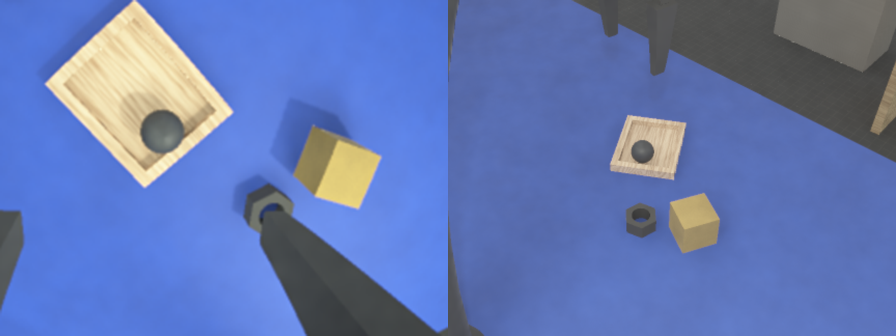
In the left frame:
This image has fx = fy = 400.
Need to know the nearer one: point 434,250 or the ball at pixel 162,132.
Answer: the ball at pixel 162,132
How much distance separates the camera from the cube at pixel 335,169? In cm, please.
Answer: roughly 26.2 cm
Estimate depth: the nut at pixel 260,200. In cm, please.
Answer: roughly 28.3 cm
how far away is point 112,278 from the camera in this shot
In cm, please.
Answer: roughly 29.8 cm
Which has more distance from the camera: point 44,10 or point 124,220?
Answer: point 124,220
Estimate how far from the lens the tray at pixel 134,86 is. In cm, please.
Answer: roughly 25.0 cm
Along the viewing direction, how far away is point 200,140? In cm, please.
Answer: roughly 27.6 cm
